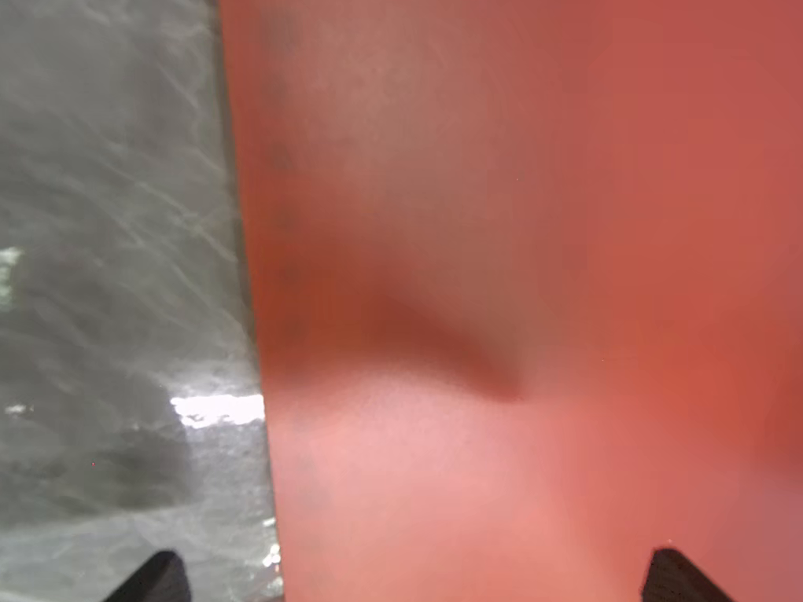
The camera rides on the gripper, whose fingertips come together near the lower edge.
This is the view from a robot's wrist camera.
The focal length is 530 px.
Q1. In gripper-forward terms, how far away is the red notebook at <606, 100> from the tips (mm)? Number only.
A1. 50

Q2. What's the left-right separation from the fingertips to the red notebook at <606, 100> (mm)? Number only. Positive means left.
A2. -38

